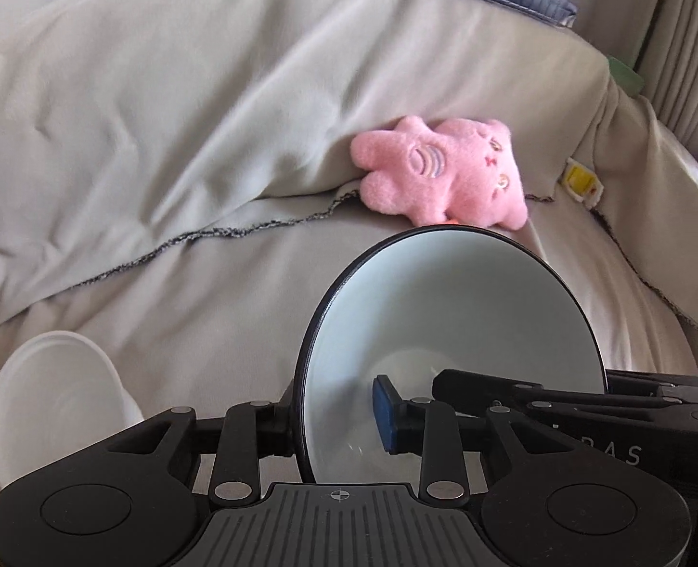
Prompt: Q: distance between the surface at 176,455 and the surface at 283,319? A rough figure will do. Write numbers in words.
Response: Twenty-seven centimetres.

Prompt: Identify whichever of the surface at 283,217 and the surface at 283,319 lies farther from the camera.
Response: The surface at 283,217.

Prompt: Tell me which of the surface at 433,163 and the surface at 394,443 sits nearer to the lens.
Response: The surface at 394,443.

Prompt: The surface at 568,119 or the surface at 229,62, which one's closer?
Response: The surface at 229,62.

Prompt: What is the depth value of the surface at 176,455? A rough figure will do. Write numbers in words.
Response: Seven centimetres.

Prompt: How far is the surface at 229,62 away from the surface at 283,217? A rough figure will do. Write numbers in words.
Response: Nineteen centimetres.

